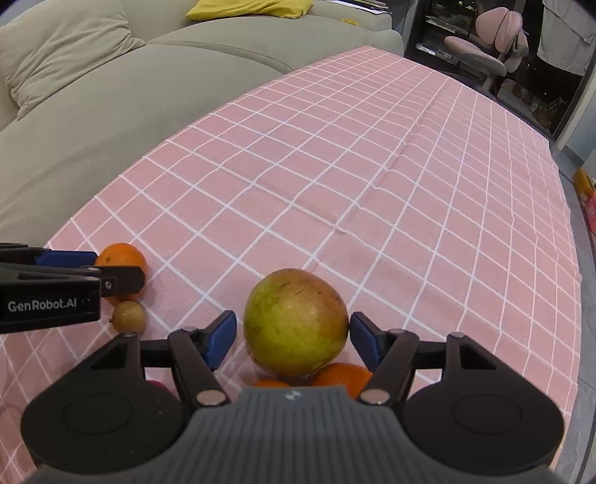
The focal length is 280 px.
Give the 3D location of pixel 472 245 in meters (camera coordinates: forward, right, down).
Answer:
(0.250, 0.186, -0.005)

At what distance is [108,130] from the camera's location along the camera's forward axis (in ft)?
1.062

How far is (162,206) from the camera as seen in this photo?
248 mm

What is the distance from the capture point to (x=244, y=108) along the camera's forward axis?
14.11 inches

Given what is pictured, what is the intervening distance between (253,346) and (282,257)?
0.106 metres

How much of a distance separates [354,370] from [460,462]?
0.117 metres

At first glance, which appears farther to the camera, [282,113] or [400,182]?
[282,113]

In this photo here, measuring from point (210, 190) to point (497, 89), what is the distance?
2.227 metres

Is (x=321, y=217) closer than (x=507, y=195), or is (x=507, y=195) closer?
(x=321, y=217)

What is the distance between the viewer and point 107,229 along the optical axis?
0.229 meters

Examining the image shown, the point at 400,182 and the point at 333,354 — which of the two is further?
the point at 400,182

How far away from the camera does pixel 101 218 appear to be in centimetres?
23.6

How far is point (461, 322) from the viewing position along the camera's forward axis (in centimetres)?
20.3

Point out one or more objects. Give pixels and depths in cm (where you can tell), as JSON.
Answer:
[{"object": "pink chair", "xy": [491, 40]}, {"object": "yellow cushion", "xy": [257, 6]}, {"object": "small brown fruit", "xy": [130, 316], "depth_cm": 16.7}, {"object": "large green-yellow fruit", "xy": [297, 322], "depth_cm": 12.2}]

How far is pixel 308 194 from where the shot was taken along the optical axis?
0.267 m

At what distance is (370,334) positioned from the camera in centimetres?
10.5

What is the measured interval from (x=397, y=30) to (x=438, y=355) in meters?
2.664

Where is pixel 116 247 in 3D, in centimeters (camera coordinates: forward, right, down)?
(17.7, -13.3, -0.3)
